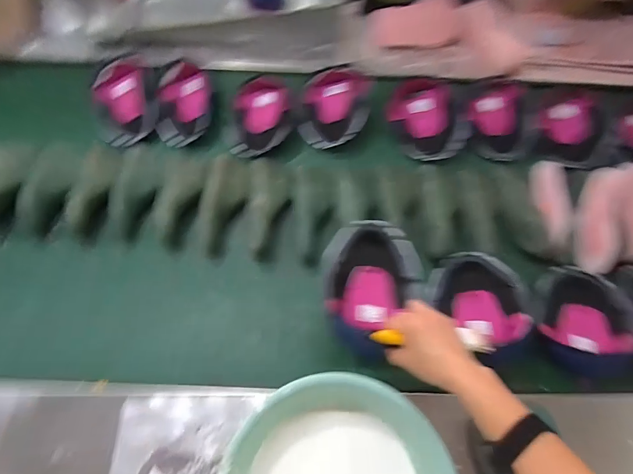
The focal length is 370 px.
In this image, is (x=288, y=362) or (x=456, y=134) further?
(x=456, y=134)

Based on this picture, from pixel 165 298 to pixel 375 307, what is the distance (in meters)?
0.404

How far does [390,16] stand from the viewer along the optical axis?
1015 millimetres

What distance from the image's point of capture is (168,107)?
883mm

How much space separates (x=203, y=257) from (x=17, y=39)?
89.2 centimetres

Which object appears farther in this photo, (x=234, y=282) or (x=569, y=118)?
(x=569, y=118)

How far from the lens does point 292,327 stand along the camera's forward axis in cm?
71.9

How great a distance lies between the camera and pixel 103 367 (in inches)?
25.53

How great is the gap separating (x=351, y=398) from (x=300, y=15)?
36.93 inches

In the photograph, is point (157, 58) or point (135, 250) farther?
point (157, 58)

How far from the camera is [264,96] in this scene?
2.898 feet

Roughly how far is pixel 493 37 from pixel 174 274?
94.9 centimetres

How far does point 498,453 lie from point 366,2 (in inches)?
43.21

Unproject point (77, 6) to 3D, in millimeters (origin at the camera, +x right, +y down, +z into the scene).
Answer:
(-636, -616, 975)

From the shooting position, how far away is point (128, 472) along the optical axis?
561 mm

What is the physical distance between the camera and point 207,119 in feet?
2.832

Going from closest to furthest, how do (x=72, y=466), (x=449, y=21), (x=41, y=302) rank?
1. (x=72, y=466)
2. (x=41, y=302)
3. (x=449, y=21)

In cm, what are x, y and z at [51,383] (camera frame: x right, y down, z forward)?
(-44.9, 24.9, 62.0)

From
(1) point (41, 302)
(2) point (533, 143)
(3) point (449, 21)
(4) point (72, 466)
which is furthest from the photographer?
(3) point (449, 21)

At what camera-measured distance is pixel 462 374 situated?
1.338 ft

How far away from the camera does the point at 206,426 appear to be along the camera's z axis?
23.36 inches

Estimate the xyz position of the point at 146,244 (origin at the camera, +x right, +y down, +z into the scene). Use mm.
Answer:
(-343, 16, 738)

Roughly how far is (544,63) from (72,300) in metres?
1.237
